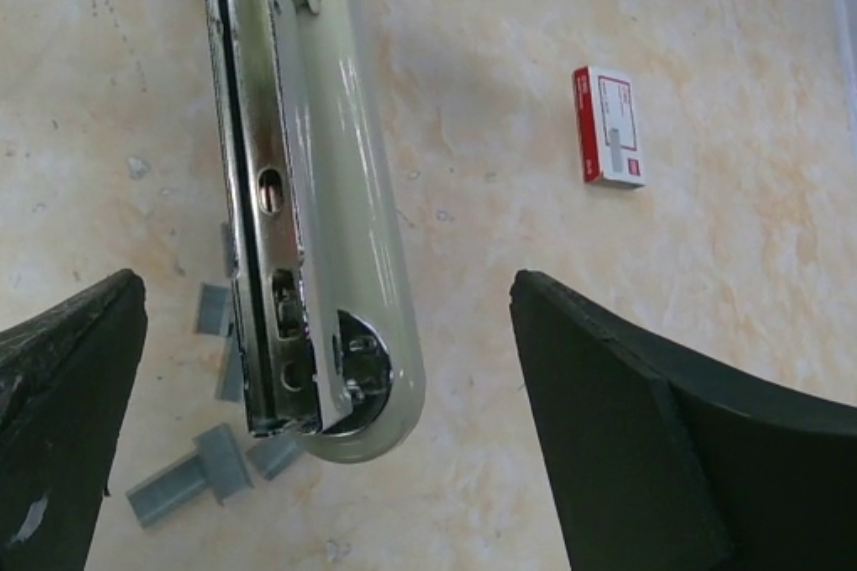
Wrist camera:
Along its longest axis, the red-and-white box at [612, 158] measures 0.069 metres.
